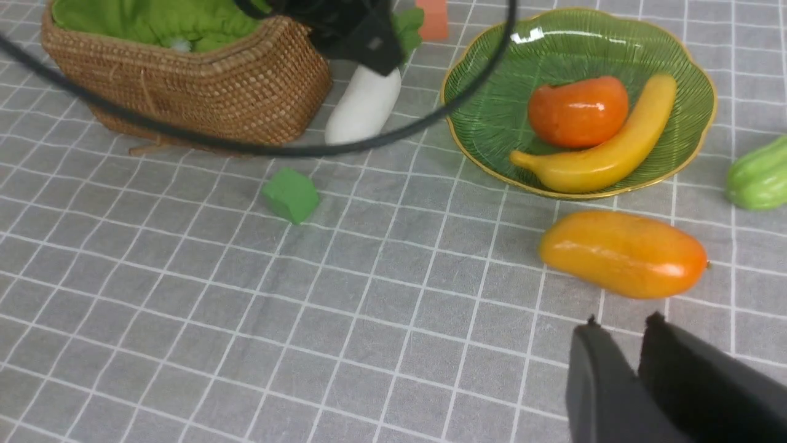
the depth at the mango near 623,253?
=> ~41.9cm
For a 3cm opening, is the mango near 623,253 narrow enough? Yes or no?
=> no
